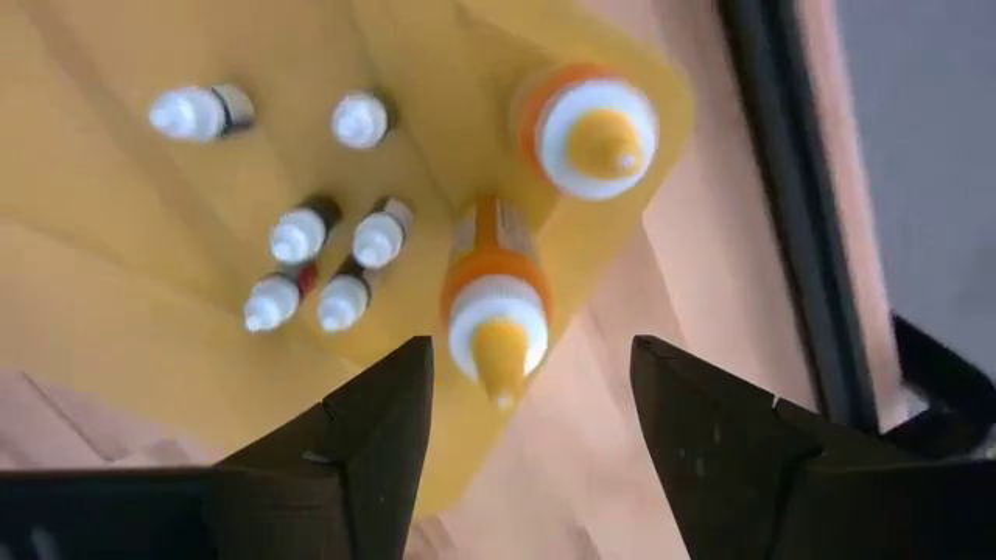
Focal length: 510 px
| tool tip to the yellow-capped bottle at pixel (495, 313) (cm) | 2.9 |
